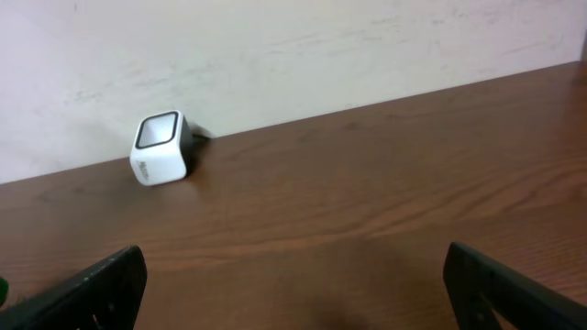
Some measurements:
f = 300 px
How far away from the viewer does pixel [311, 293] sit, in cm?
Around 26.6 cm.
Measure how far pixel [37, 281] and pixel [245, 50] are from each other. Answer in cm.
Around 45.0 cm.
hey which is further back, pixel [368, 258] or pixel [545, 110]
Pixel [545, 110].
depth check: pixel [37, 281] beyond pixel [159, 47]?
Nope.
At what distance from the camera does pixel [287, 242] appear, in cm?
Around 32.5 cm.
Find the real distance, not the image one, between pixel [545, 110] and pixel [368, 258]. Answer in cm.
Around 36.8 cm.
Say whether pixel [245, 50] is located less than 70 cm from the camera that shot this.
Yep.
